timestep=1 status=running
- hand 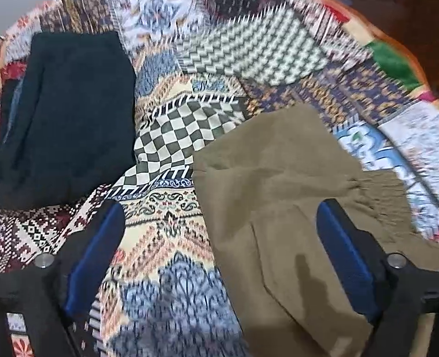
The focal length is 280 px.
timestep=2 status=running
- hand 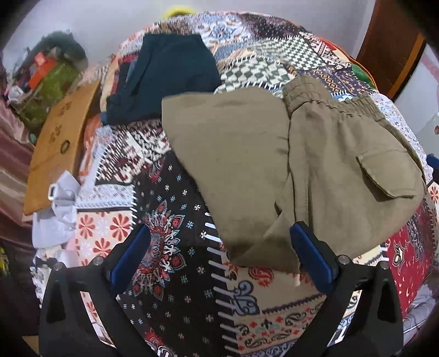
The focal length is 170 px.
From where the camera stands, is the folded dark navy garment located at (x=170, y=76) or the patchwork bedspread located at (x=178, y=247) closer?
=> The patchwork bedspread.
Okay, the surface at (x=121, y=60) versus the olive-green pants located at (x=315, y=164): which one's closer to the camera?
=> The olive-green pants located at (x=315, y=164).
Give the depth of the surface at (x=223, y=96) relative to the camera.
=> 16.7 cm.
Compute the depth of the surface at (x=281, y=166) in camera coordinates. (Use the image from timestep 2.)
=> 12.9 cm.
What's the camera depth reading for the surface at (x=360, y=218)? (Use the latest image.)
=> 9.0 cm.
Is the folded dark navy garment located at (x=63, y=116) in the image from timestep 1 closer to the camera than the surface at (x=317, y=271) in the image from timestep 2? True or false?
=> False.
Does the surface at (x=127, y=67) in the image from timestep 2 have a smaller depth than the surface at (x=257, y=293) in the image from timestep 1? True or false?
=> False.
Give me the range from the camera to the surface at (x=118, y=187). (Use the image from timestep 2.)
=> 24.3 cm.
